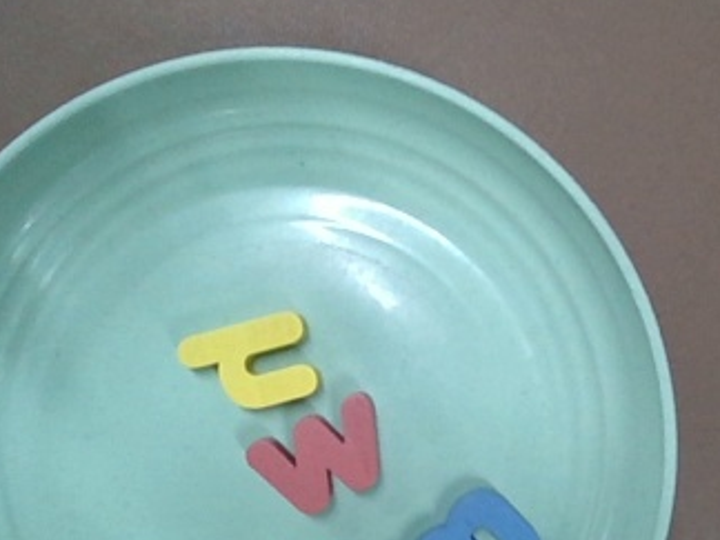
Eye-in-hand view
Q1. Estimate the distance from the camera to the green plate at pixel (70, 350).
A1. 24.0cm

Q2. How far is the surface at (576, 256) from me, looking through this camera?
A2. 22.0cm

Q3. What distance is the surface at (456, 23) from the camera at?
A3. 24.7cm

